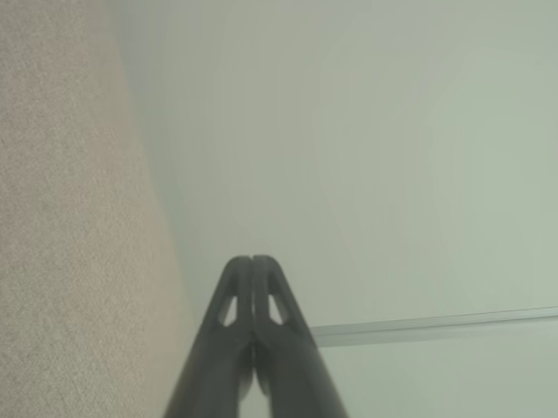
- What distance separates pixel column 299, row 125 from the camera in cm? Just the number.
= 74.3
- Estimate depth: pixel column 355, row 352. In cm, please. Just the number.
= 101.6
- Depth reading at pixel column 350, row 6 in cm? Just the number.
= 66.5
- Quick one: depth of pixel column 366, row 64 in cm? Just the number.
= 73.3
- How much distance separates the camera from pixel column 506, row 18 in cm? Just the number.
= 71.1
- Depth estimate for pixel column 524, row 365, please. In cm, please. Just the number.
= 104.5
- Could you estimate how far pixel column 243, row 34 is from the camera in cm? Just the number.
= 68.9
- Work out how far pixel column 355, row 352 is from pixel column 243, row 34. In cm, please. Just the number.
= 73.4
